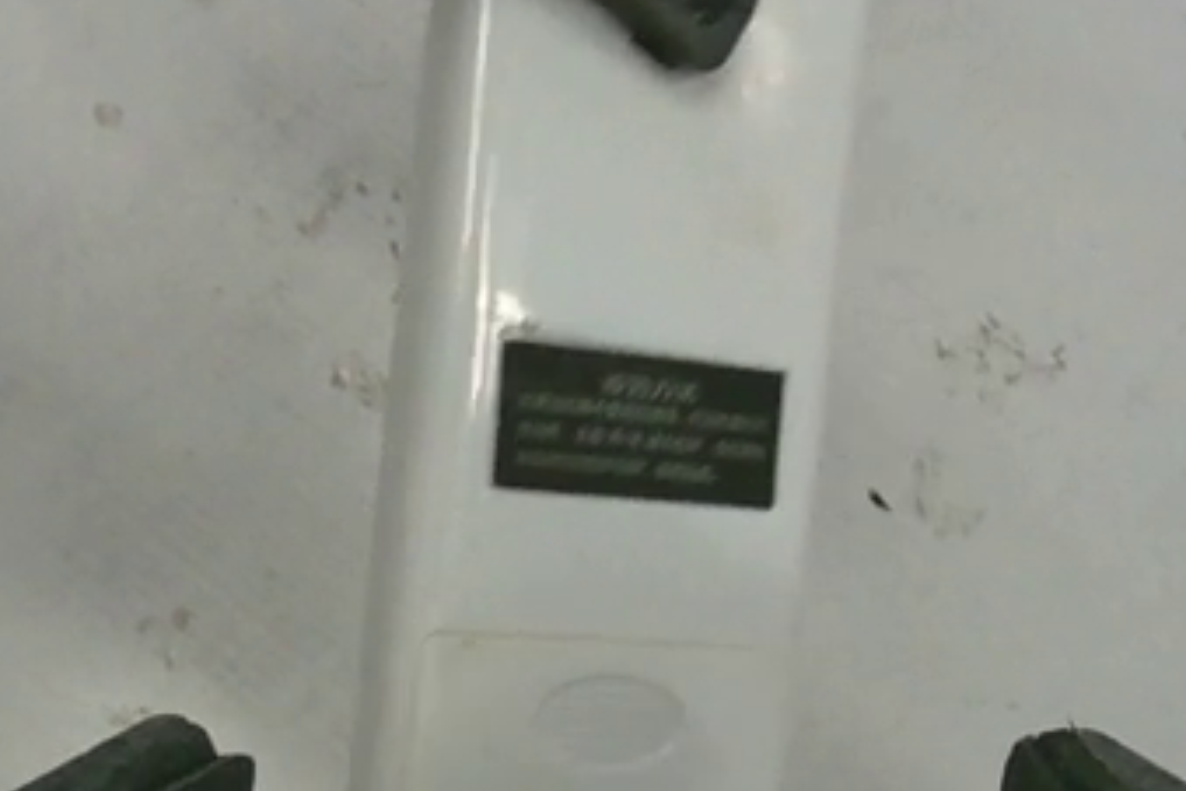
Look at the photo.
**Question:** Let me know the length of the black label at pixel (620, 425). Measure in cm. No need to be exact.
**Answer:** 3 cm

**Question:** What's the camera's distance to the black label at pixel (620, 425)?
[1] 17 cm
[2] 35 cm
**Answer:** [1]

